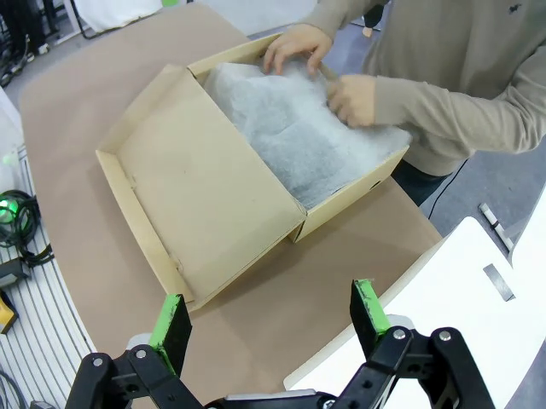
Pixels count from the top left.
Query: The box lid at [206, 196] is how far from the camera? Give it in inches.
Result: Around 17.0 in.
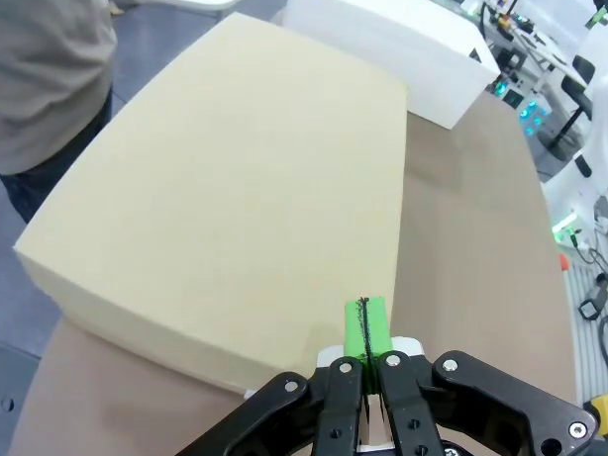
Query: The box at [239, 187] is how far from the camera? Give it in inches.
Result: Around 8.7 in.
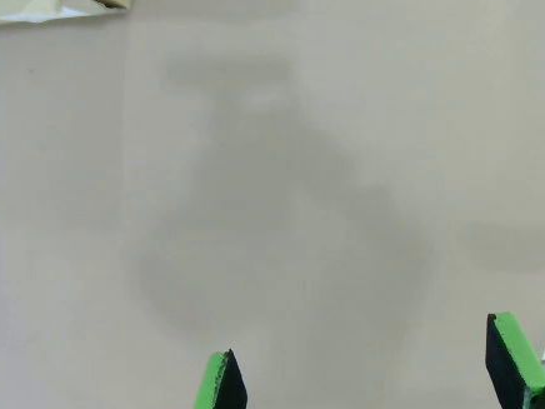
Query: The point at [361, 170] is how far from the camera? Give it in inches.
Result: Around 12.3 in.
